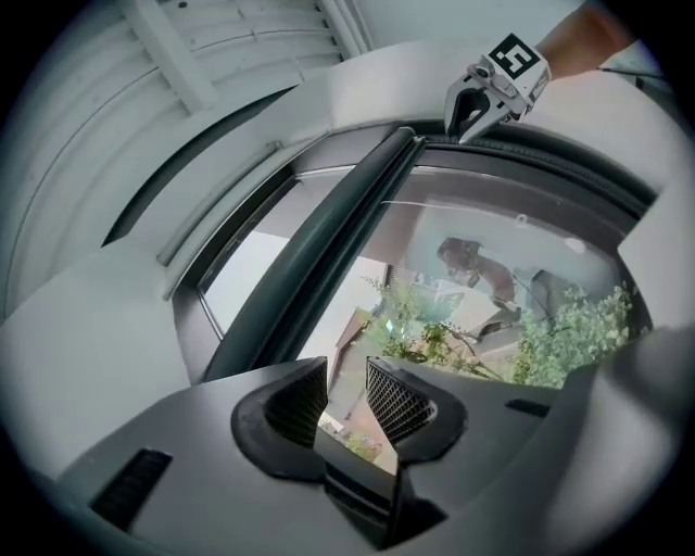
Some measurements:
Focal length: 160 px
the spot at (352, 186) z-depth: 24.9 centimeters
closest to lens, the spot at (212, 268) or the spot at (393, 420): The spot at (393, 420)
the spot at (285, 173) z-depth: 73.7 centimeters
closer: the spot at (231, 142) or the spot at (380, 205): The spot at (380, 205)
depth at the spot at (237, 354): 16.5 centimeters
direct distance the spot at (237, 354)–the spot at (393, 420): 18.4 centimeters
